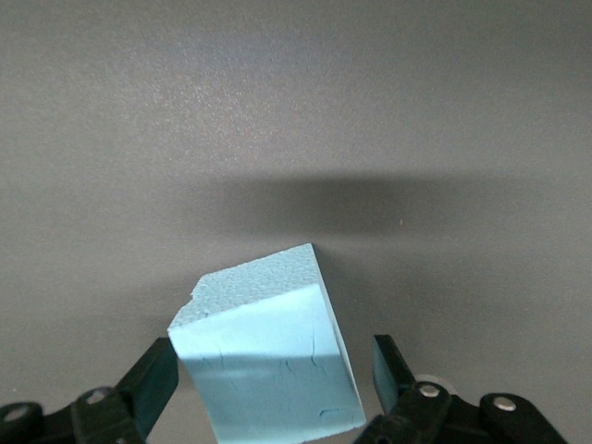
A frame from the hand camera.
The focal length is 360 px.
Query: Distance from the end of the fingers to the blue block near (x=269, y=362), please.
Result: Distance is 1.7in.
